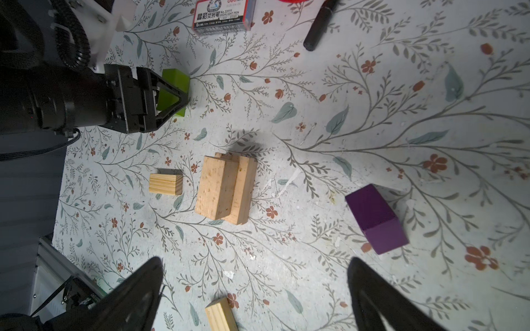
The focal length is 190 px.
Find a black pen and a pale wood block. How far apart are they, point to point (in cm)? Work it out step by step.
Black pen: pixel (317, 29), depth ~ 20.3 cm
Pale wood block: pixel (219, 170), depth ~ 19.3 cm
Gap across the image ~ 17.8 cm
Depth gap = 20.3 - 19.3 = 1.0 cm
Distance = sqrt(gap across the image**2 + depth gap**2) = sqrt(17.8**2 + 1.0**2) = 17.8 cm
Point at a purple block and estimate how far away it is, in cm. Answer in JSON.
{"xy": [374, 215], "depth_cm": 16.2}
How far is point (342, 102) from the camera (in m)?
0.200
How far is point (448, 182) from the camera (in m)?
0.160
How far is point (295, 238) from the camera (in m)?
0.213
